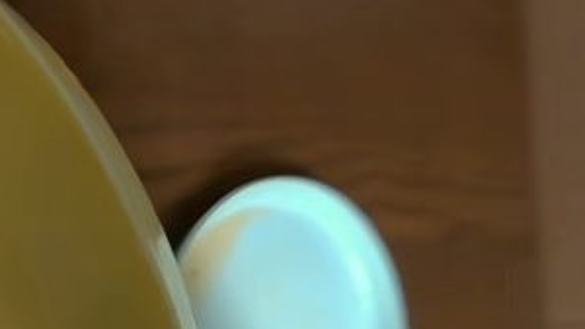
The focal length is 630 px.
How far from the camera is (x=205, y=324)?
33.4cm

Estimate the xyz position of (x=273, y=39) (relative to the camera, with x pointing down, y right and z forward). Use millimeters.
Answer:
(-80, -14, 416)

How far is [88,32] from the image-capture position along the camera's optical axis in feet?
1.02

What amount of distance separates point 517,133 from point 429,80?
15.4 centimetres

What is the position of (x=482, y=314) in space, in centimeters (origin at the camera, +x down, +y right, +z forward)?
(12.6, 15.6, 55.8)

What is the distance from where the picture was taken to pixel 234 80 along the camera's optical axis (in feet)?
1.26

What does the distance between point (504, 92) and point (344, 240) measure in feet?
1.02

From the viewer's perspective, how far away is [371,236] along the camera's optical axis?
41.7 centimetres

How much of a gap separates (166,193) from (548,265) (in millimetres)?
444

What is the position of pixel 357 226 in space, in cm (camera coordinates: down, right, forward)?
(4.0, 3.9, 41.2)

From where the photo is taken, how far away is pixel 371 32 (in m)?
0.50

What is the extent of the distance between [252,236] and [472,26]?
1.164 feet

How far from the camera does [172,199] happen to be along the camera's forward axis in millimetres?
336

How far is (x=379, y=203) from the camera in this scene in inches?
18.64

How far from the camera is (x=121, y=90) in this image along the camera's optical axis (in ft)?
1.05

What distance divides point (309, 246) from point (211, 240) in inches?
3.19

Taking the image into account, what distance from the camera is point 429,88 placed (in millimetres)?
550
